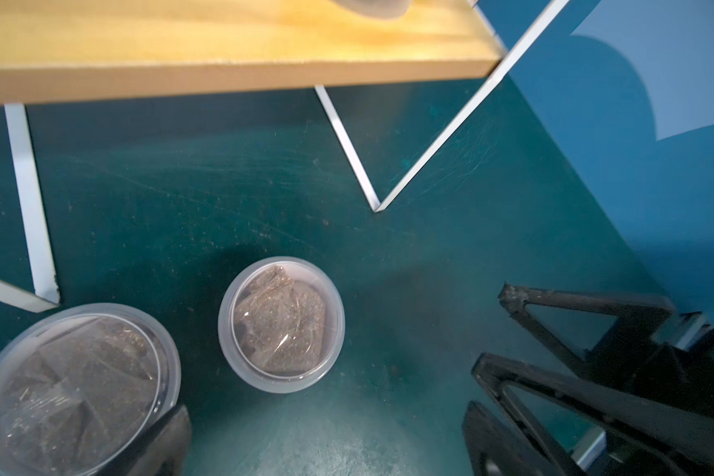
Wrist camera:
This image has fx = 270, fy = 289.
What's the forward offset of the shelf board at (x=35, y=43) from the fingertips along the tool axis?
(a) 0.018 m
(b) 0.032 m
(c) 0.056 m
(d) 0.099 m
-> b
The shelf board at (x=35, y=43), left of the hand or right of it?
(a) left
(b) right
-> a
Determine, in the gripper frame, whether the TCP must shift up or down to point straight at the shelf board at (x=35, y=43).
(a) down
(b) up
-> b
